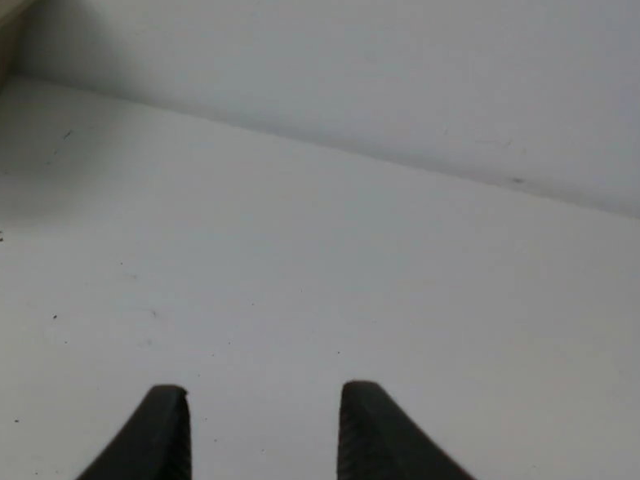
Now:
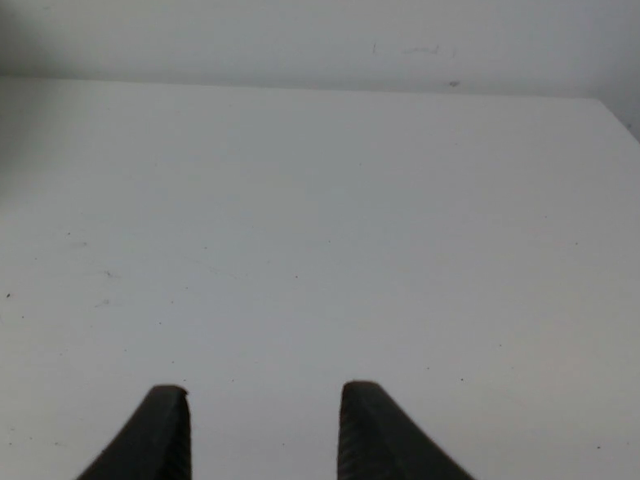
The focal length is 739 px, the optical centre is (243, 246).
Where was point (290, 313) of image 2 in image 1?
[325, 390]
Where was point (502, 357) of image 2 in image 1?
[531, 479]
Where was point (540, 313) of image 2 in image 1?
[575, 440]
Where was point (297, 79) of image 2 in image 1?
[364, 147]
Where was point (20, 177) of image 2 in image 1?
[81, 196]
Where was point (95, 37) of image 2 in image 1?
[176, 69]
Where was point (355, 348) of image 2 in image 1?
hidden
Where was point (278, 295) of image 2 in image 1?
[316, 369]
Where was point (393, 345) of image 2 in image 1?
hidden
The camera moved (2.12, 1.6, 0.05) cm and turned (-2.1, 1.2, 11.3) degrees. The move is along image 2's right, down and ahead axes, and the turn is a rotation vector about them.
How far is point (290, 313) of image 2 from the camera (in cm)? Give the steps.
Match in image 1: (325, 390)
Lens distortion: small
With the camera's turn undone = (325, 390) rotated by (2.1, -1.2, -11.3) degrees = (333, 345)
Parallax in x = 333 − 290 = 43 px
Pixels from centre = 333 − 243 = 90 px
Depth = (focal length × move right − pixels from centre × move ahead) ÷ parallax = (739 × 2.12 − 90 × 0.05) ÷ 43 = (1566.68 − 4.5) ÷ 43 = 1562.18 ÷ 43 = 36.3 cm
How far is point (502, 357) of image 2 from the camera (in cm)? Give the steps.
Match in image 1: (531, 479)
Lens distortion: small
With the camera's turn undone = (531, 479) rotated by (2.1, -1.2, -11.3) degrees = (547, 390)
Parallax in x = 547 − 502 = 45 px
Pixels from centre = 547 − 243 = 304 px
Depth = (focal length × move right − pixels from centre × move ahead) ÷ parallax = (739 × 2.12 − 304 × 0.05) ÷ 45 = (1566.68 − 15.2) ÷ 45 = 1551.48 ÷ 45 = 34.5 cm
